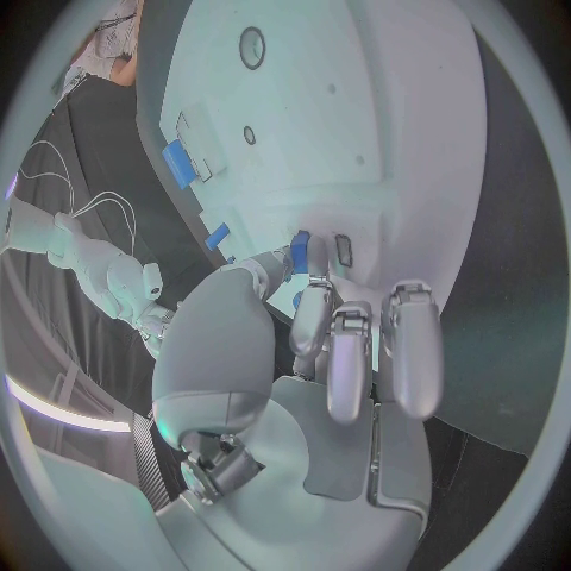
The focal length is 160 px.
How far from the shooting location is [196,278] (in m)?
1.03

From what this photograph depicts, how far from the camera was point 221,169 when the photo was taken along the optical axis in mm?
145

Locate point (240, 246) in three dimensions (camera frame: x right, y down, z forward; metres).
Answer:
(-0.072, -0.053, 0.241)

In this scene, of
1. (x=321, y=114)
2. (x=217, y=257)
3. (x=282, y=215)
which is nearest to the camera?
(x=321, y=114)

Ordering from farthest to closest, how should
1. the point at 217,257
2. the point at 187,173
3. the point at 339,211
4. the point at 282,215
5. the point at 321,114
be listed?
the point at 217,257 > the point at 187,173 > the point at 282,215 > the point at 339,211 > the point at 321,114

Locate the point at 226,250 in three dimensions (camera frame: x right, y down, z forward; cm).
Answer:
(-12.1, -6.2, 30.3)

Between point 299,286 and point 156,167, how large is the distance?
1.931 feet

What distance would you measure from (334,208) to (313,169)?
2.5 centimetres

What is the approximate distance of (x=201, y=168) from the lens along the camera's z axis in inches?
5.82

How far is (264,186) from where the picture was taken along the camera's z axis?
0.405ft

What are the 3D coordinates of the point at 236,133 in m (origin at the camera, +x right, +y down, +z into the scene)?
(-0.042, -0.103, 0.105)

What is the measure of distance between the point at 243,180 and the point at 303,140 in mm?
90

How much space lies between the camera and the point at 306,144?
0.08 m

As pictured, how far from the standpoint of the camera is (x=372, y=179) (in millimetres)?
66

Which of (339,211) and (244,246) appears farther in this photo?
(244,246)

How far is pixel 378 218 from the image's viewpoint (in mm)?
80

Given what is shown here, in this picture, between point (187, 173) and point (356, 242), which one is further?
point (187, 173)

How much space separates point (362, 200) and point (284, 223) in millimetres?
76

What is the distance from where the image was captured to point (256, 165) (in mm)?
115

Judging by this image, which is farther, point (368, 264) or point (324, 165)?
point (368, 264)

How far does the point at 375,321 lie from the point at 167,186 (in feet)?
2.12

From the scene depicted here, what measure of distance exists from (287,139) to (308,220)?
0.05 m

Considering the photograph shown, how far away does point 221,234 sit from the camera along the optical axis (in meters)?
0.22
